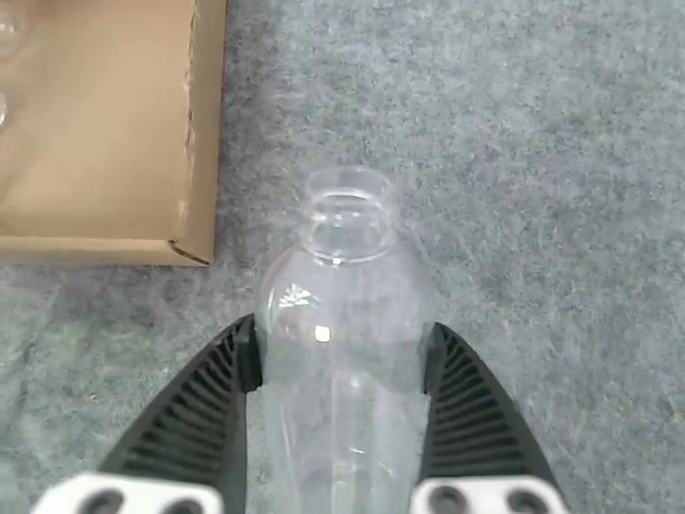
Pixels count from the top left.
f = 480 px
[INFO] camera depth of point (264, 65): 0.28 m
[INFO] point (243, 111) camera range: 0.27 m
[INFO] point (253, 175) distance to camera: 0.26 m
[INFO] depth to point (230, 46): 0.28 m
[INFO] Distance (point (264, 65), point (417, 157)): 0.10 m
